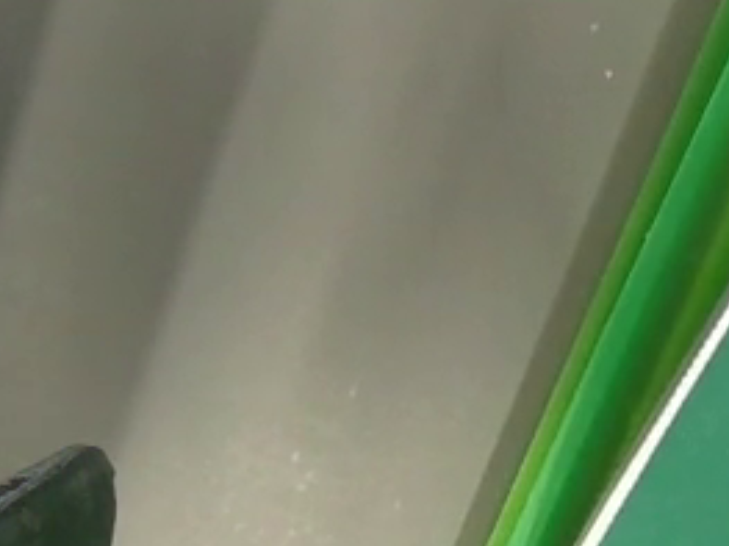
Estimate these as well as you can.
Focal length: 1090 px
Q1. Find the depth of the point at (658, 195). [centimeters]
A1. Around 19.7 cm

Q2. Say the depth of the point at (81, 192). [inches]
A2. Around 7.6 in

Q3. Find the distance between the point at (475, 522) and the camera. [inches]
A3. Around 8.5 in

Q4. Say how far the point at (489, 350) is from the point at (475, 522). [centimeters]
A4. Around 3.6 cm

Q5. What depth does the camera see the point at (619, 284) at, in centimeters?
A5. Around 20.0 cm

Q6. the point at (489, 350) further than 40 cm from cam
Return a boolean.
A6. False

